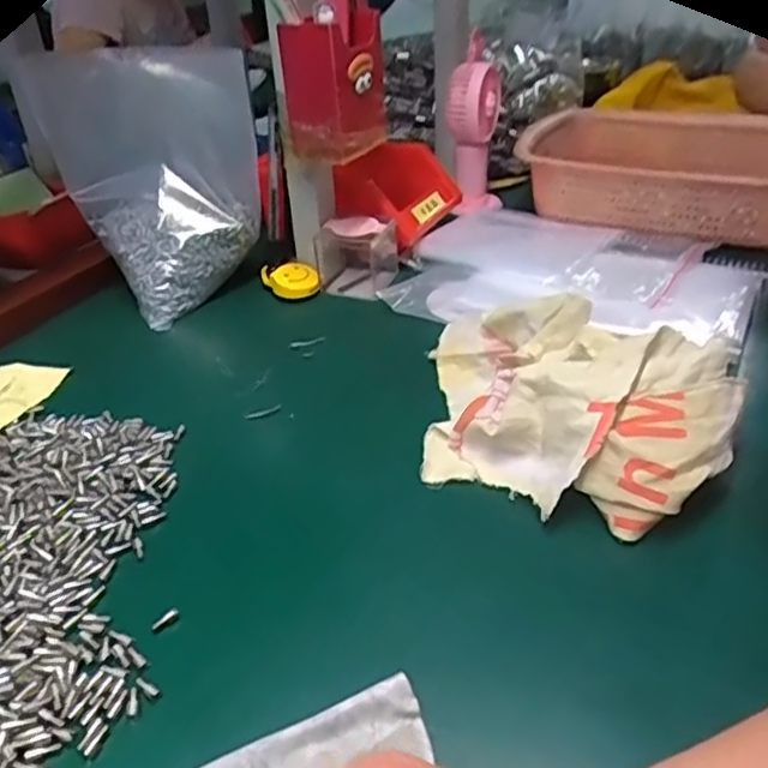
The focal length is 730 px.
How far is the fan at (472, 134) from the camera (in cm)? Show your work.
Edges: (474, 31), (472, 212)
True span ~ 18.7 cm
Apparent span = sqrt((474 - 472)**2 + (212 - 31)**2) = 181 px
Distance = focal length * true span / apparent span = 730 * 18.7 / 181 = 75.4 cm
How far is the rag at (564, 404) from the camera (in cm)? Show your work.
Edges: (430, 356), (732, 451)
True span ~ 19.3 cm
Apparent span = sqrt((732 - 430)**2 + (451 - 356)**2) = 317 px
Distance = focal length * true span / apparent span = 730 * 19.3 / 317 = 44.4 cm
